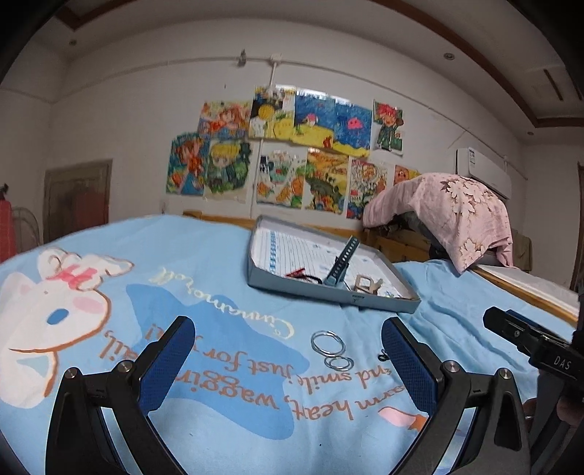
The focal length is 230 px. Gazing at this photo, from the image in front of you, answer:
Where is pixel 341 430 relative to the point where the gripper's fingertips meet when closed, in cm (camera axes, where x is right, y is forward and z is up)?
(4.3, 0.8, -10.9)

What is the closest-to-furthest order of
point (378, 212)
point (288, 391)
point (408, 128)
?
1. point (288, 391)
2. point (378, 212)
3. point (408, 128)

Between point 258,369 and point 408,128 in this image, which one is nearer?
point 258,369

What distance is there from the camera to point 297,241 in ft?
1.791

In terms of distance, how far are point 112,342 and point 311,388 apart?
0.190 m

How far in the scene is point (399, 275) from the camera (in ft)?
1.641

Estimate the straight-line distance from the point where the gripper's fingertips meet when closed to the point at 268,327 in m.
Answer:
0.155

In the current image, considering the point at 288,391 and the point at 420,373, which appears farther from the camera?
the point at 288,391

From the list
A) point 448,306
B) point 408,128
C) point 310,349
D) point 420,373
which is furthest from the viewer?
point 408,128

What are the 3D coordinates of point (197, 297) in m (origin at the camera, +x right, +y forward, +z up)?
(-0.113, 0.261, -0.054)

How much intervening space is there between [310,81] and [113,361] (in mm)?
1540

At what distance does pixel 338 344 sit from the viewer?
0.276 metres

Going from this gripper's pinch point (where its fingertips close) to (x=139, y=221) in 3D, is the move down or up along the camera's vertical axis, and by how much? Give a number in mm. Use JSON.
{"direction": "up", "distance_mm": 104}

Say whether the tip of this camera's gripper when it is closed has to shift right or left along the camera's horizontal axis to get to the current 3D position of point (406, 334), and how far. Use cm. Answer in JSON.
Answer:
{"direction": "right", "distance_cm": 5.2}

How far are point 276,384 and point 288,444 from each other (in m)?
0.067

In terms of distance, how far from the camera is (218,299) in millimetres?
285

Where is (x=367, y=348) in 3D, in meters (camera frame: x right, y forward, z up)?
(0.104, 0.266, -0.125)

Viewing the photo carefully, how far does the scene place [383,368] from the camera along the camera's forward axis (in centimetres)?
22.7

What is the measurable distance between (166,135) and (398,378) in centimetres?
150.6

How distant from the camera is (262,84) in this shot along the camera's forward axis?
3.528 feet

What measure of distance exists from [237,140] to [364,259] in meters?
1.004

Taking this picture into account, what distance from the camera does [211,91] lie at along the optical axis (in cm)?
105.0

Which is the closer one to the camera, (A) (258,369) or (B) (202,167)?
(A) (258,369)

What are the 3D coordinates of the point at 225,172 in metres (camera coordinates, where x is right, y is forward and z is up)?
(-0.356, 1.186, 0.465)

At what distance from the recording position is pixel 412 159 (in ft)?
4.192

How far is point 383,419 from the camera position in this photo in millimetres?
144

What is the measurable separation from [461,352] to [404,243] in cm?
86.0
